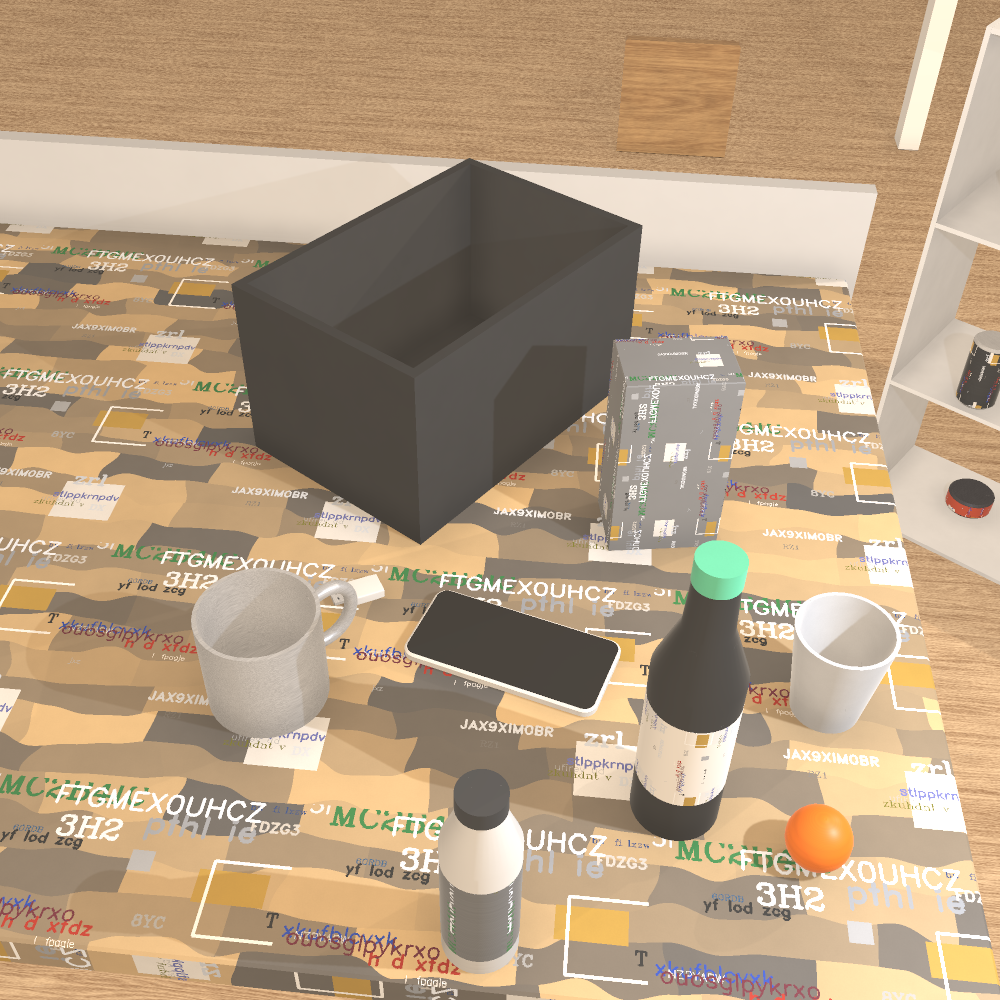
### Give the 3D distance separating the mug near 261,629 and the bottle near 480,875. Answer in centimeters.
31.6

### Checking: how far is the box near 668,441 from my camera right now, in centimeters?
92.1

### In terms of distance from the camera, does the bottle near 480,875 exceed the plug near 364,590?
No.

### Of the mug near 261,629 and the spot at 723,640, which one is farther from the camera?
mug near 261,629

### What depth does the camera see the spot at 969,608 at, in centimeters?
213.1

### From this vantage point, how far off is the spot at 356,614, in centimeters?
93.7

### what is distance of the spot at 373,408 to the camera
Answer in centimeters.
93.8

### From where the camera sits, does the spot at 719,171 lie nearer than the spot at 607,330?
No.

